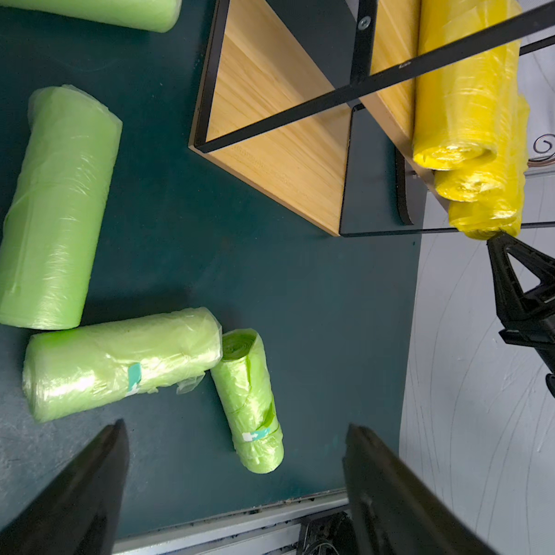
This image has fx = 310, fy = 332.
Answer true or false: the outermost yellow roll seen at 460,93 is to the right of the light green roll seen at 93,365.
true
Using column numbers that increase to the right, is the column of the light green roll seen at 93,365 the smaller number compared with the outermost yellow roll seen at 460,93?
yes
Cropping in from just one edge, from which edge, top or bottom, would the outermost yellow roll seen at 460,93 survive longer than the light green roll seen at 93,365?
bottom
